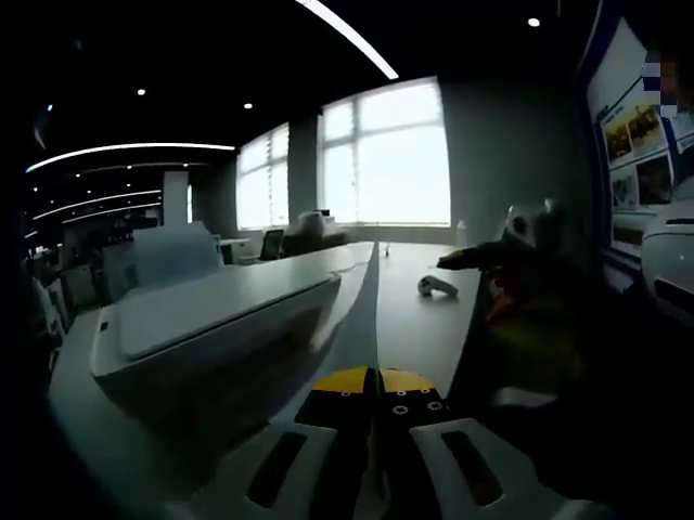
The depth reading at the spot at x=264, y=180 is 12.3 ft.
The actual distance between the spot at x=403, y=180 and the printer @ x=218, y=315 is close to 8.1 ft.
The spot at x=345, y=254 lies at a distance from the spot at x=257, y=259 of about 5.9 ft.
